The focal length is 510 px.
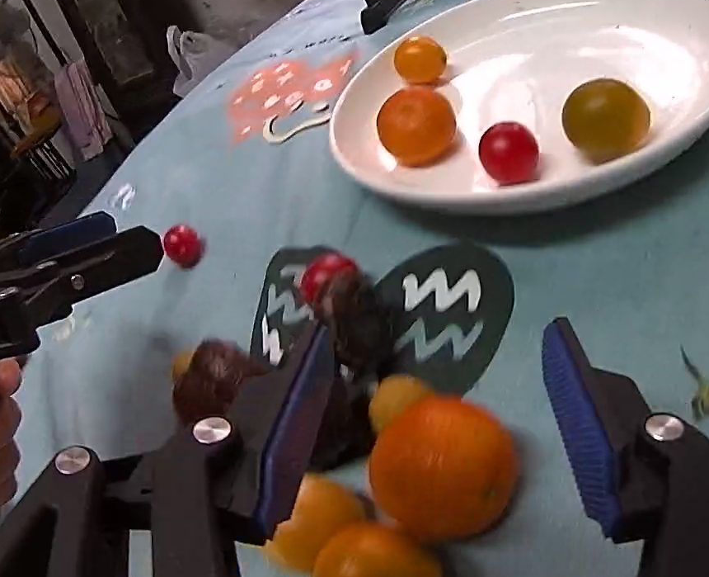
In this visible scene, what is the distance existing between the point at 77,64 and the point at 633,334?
2.096 metres

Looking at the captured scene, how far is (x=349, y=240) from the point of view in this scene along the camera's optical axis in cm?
27.9

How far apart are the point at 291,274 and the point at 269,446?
0.198 m

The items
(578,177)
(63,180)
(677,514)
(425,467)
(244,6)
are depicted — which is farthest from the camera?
(63,180)

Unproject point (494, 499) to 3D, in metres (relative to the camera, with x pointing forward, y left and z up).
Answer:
(0.136, -0.038, -0.063)

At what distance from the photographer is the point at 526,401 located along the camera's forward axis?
0.172m

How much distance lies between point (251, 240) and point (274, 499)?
0.263 meters

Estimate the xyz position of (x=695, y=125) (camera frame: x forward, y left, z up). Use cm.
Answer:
(16.2, -13.6, 6.2)

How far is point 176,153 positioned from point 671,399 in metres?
0.487

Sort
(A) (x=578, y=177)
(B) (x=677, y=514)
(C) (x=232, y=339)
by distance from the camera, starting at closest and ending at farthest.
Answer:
(B) (x=677, y=514)
(A) (x=578, y=177)
(C) (x=232, y=339)

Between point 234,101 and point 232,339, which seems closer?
point 232,339

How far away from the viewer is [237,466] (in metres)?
0.081

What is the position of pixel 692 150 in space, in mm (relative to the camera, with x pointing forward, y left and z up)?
(195, -159, 61)

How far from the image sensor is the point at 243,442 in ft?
0.281

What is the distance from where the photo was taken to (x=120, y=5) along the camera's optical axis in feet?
4.523

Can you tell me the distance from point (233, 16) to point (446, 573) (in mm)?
1711

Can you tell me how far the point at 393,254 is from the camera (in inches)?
10.06

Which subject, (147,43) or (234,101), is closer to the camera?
(234,101)

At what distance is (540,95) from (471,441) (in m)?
0.227

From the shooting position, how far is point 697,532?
0.170ft

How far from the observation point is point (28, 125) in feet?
8.400

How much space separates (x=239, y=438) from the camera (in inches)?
3.34

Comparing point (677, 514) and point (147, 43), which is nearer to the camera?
point (677, 514)
